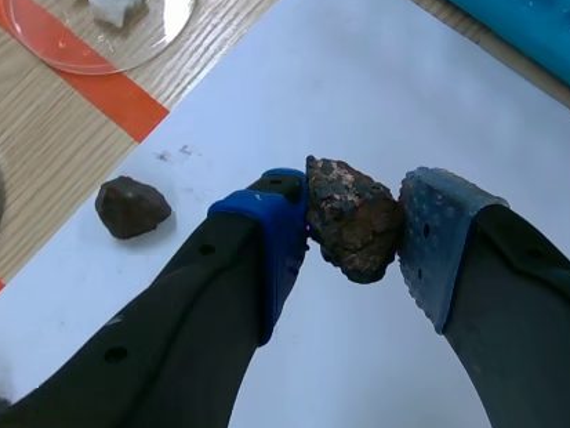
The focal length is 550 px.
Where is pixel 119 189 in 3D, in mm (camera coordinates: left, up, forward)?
(66, 10, 218)

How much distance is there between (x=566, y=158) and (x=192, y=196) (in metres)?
0.166

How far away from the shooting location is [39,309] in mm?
228

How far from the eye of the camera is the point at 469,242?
0.103 meters

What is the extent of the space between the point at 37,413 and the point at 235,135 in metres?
0.185

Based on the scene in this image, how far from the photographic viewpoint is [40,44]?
25.9 centimetres

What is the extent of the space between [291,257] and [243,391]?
109 mm

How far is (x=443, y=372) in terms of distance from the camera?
0.707 feet

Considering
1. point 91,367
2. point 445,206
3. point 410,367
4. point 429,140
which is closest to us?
point 91,367

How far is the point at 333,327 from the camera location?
0.222 m

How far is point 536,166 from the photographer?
23.5 centimetres

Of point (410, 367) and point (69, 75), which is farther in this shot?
point (69, 75)

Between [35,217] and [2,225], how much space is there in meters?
0.014

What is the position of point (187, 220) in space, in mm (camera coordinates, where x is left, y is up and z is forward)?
(42, -3, 235)

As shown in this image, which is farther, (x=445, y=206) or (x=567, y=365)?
(x=445, y=206)

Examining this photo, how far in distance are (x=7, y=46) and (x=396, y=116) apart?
187 millimetres

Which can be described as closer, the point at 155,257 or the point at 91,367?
the point at 91,367

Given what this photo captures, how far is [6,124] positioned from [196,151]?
0.089 meters

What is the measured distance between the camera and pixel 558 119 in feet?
0.787

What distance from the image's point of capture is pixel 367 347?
21.9cm

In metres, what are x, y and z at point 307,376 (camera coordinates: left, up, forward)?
(-0.009, -0.064, 0.217)

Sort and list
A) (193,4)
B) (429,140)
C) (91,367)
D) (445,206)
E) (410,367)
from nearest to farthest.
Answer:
(91,367), (445,206), (410,367), (429,140), (193,4)

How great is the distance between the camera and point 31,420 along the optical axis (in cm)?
6.8
